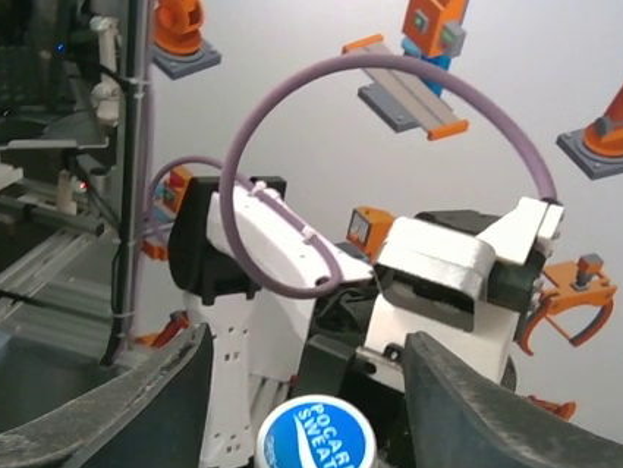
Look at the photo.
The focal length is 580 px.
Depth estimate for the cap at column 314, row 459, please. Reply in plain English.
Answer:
Measured from the camera, the cap at column 314, row 459 is 129mm away.
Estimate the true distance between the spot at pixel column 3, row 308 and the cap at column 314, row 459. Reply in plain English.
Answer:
The cap at column 314, row 459 lies at a distance from the spot at pixel column 3, row 308 of about 1030mm.
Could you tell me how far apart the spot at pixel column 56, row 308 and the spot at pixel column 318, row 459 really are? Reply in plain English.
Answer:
The 3D distance between the spot at pixel column 56, row 308 and the spot at pixel column 318, row 459 comes to 1018mm.
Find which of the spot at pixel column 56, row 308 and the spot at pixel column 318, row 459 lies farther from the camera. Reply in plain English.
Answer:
In this photo, of the spot at pixel column 56, row 308 and the spot at pixel column 318, row 459, the more distant one is the spot at pixel column 56, row 308.
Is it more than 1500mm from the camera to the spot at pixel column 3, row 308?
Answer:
no
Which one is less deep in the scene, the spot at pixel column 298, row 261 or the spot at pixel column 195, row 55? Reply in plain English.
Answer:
Looking at the spot at pixel column 298, row 261 and the spot at pixel column 195, row 55, what sits nearer the lens is the spot at pixel column 298, row 261.
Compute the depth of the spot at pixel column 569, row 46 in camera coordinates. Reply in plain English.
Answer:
The depth of the spot at pixel column 569, row 46 is 702mm.
